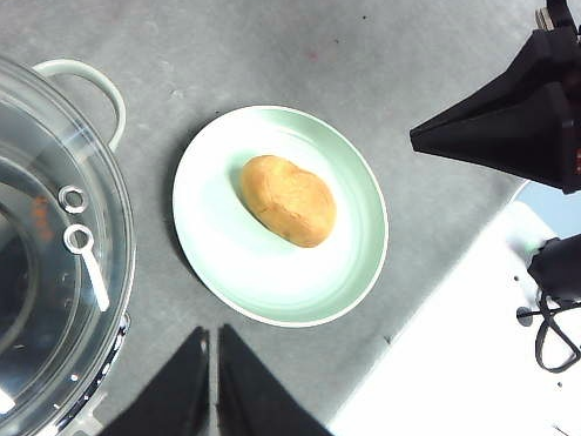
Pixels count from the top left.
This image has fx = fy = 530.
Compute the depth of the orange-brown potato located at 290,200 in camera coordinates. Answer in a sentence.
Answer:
The distance from the camera to the orange-brown potato located at 290,200 comes out to 0.444 m.
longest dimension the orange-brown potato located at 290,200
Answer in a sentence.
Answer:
In the real world, the longest dimension of the orange-brown potato located at 290,200 is about 0.091 m.
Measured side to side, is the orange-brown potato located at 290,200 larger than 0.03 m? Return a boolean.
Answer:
true
